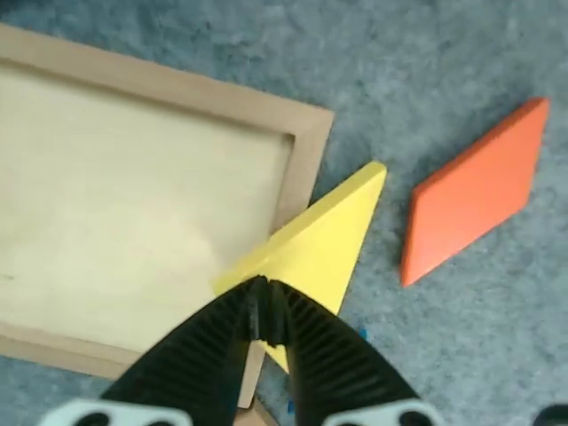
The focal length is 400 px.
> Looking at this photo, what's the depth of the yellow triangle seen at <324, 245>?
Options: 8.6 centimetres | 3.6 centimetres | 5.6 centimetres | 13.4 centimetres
13.4 centimetres
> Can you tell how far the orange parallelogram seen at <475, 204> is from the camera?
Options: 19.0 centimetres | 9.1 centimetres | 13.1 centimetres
13.1 centimetres
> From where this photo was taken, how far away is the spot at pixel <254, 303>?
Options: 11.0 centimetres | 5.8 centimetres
11.0 centimetres
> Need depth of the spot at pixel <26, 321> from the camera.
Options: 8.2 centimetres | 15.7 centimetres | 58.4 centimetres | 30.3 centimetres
15.7 centimetres
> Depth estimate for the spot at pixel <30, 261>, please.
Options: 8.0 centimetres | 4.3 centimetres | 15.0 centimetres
15.0 centimetres
